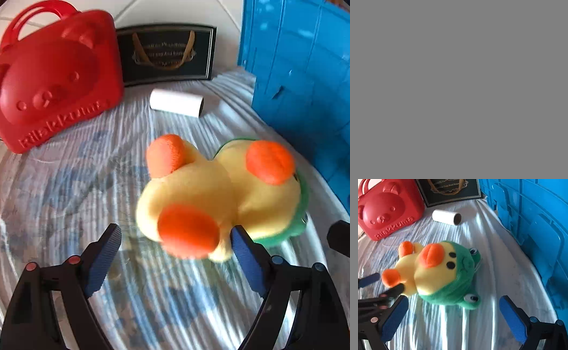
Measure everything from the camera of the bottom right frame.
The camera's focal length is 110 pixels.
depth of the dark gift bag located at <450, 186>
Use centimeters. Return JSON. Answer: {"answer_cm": 39.4}
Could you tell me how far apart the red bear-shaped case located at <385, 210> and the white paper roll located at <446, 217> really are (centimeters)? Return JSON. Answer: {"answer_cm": 24.2}
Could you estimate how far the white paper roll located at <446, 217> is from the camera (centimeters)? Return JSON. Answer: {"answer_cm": 33.1}
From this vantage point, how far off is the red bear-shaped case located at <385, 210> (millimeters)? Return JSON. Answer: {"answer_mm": 296}
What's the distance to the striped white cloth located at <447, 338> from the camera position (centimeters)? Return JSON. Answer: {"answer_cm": 17.2}
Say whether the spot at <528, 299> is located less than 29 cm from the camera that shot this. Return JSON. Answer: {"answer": true}
